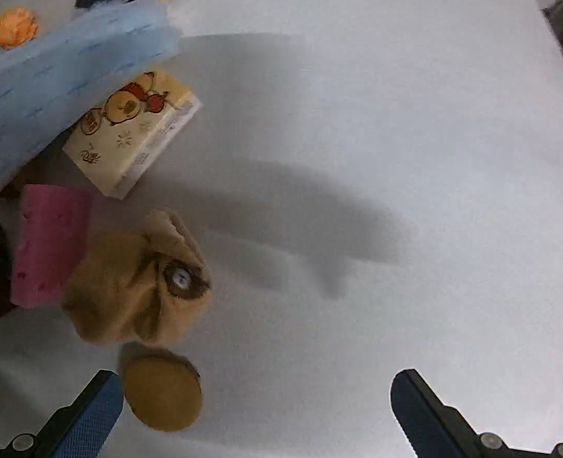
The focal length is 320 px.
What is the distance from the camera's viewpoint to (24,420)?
162 millimetres

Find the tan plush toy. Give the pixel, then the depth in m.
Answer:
(140, 285), 0.118 m

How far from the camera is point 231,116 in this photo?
0.531 feet

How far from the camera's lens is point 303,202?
0.506 feet

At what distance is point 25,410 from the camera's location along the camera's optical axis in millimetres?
163

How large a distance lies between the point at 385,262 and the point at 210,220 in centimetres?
8.8

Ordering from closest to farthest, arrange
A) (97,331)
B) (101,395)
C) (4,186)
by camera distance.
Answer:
(101,395)
(97,331)
(4,186)

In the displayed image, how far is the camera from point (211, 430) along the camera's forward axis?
148mm

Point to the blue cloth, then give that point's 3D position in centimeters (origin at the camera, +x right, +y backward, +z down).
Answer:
(55,83), at (-10.5, -11.5, -7.7)

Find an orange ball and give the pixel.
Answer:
(14,26)

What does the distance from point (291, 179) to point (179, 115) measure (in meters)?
0.067

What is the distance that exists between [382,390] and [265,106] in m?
0.157

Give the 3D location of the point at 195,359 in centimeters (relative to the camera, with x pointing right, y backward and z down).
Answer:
(-4.4, -15.3, 6.7)

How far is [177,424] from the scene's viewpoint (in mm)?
142

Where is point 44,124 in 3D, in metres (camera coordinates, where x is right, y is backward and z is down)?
(-0.119, -0.127, -0.060)

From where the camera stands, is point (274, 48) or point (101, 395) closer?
point (101, 395)

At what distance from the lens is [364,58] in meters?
0.158

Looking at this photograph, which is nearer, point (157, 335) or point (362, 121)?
point (157, 335)

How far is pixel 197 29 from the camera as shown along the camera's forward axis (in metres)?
0.170

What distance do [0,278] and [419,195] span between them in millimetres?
257
